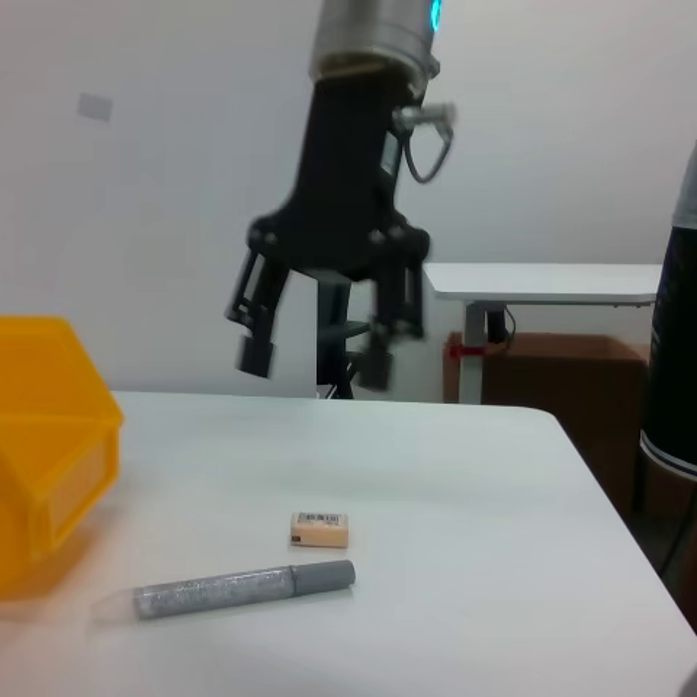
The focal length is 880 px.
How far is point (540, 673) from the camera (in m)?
0.370
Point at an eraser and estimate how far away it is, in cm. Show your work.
Location: (311, 529)
Edge pixels: (290, 528), (347, 531)
Size in pixels = sqrt((347 - 290)^2 + (531 - 528)^2) = 57 px
Physical size ≈ 3.1 cm
Distance from the camera = focal length * physical size / size in pixels = 880 * 3.1 / 57 = 47.9 cm
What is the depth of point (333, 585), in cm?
43.7
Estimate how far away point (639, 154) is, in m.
2.560
